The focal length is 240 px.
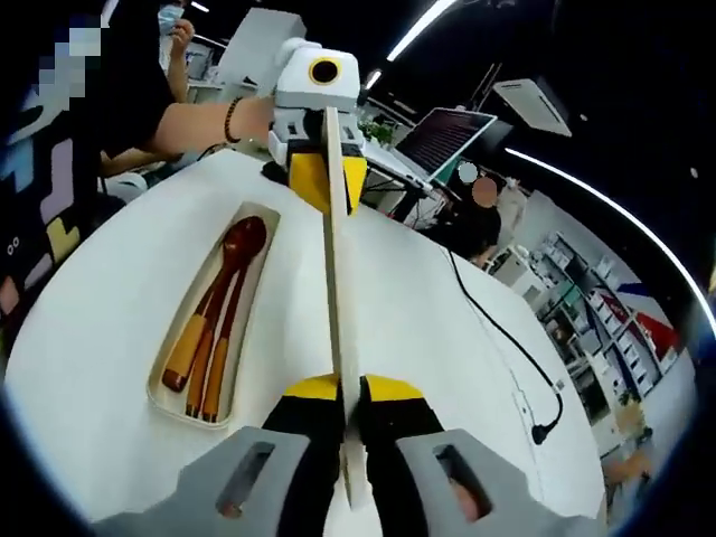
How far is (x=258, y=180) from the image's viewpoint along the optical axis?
1.207 ft

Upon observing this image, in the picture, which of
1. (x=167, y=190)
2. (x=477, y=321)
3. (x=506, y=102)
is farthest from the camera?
(x=506, y=102)

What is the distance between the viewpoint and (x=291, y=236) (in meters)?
0.289

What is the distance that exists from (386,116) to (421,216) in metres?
3.868

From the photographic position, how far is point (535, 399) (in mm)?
287

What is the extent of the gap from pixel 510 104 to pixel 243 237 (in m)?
3.761

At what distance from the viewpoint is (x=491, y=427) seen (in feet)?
0.648

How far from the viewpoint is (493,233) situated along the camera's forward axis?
176.8cm

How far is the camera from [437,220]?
6.690 feet

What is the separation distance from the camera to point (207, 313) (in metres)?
0.140

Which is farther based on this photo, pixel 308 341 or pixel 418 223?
pixel 418 223

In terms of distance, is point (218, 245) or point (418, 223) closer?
point (218, 245)

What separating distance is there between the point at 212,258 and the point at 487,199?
6.768 feet

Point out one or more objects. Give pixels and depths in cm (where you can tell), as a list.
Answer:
- long flat cream lid (338, 291)
- cream cutlery case (241, 333): 15.6 cm

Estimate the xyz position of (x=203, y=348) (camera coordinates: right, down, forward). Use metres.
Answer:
(-0.098, 0.052, 0.123)

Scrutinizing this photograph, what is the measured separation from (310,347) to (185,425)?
118 millimetres

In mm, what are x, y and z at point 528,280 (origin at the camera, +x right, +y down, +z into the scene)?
(2427, 166, 2645)

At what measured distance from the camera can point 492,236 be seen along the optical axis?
1774 millimetres
